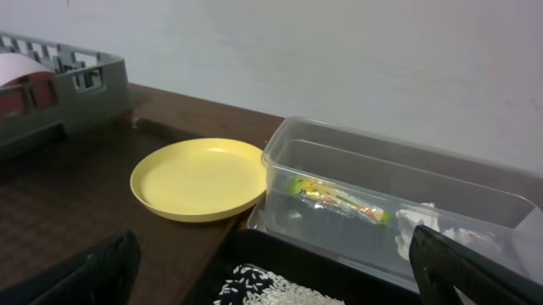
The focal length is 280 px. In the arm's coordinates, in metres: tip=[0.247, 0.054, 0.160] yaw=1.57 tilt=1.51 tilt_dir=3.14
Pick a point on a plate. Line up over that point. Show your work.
Plate: at (204, 177)
Spot straight below the gripper: below the image
Offset right in the image: about -0.081 m
Offset up in the image: about 0.261 m
Image right, in the arm's axes = (cos(yaw), sin(yaw)) = (cos(1.57), sin(1.57)) = (0.001, 1.000)
Image up, in the arm's axes = (-sin(yaw), cos(yaw)) = (-1.000, 0.001)
Move = offset right * image right + offset up * image up = -0.081 * (0.001, 1.000) + 0.261 * (-1.000, 0.001) = (-0.261, -0.081) m
New position = tip + move = (0.247, 0.054) + (-0.261, -0.081) = (-0.014, -0.027) m
Distance to move = sqrt((-0.261)^2 + (-0.081)^2) = 0.273 m
Lined up to begin with (within 0.02 m)? 0.273 >= 0.02, so no
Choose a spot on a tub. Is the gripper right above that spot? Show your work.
Tub: at (340, 152)
Spot straight below the gripper: below the image
Offset right in the image: about 0.104 m
Offset up in the image: about 0.262 m
Image right, in the arm's axes = (cos(yaw), sin(yaw)) = (cos(1.57), sin(1.57)) = (0.001, 1.000)
Image up, in the arm's axes = (-sin(yaw), cos(yaw)) = (-1.000, 0.001)
Move = offset right * image right + offset up * image up = 0.104 * (0.001, 1.000) + 0.262 * (-1.000, 0.001) = (-0.262, 0.104) m
New position = tip + move = (0.247, 0.054) + (-0.262, 0.104) = (-0.015, 0.158) m
Distance to move = sqrt((-0.262)^2 + 0.104^2) = 0.282 m
Lined up (within 0.02 m)? 0.282 >= 0.02, so no
